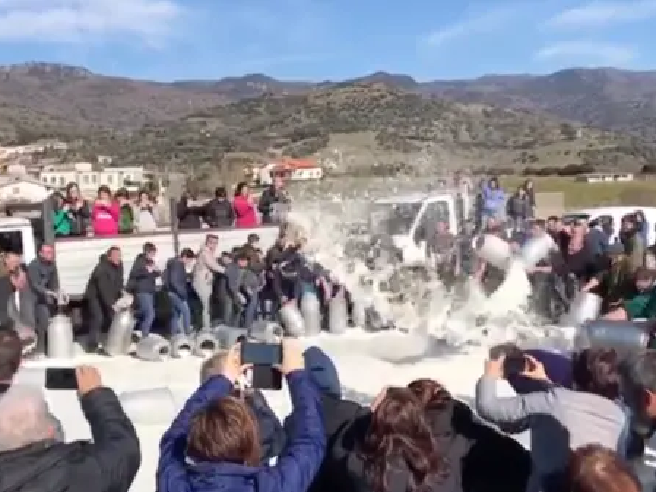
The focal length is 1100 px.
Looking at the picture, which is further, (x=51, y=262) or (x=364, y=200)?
(x=364, y=200)

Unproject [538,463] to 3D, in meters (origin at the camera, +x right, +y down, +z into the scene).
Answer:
(0.79, 0.82, 4.17)

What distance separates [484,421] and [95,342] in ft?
31.6

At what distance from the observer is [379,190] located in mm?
17557

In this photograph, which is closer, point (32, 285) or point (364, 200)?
point (32, 285)

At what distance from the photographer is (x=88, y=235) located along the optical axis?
1440 centimetres

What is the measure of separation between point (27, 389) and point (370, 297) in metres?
11.2

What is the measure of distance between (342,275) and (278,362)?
10724mm

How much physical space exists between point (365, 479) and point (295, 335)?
401 inches

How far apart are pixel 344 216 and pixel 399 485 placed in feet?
40.8

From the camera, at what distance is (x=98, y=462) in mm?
3513

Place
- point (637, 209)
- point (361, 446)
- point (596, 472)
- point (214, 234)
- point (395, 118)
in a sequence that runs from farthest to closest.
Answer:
point (395, 118) → point (637, 209) → point (214, 234) → point (361, 446) → point (596, 472)

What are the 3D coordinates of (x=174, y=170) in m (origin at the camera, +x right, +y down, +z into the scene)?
(-10.13, -5.02, 72.43)

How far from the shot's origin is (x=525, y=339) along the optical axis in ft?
40.3

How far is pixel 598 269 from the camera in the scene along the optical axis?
46.1ft

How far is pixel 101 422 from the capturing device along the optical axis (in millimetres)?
3713

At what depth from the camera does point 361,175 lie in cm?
1977

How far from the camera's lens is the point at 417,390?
407 centimetres

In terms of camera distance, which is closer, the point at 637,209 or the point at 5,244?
the point at 5,244

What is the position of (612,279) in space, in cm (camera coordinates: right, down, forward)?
(294, 35, 1150)

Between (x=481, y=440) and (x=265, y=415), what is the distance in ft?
3.41

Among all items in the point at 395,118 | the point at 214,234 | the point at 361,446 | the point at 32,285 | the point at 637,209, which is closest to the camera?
the point at 361,446

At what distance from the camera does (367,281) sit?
14951 millimetres
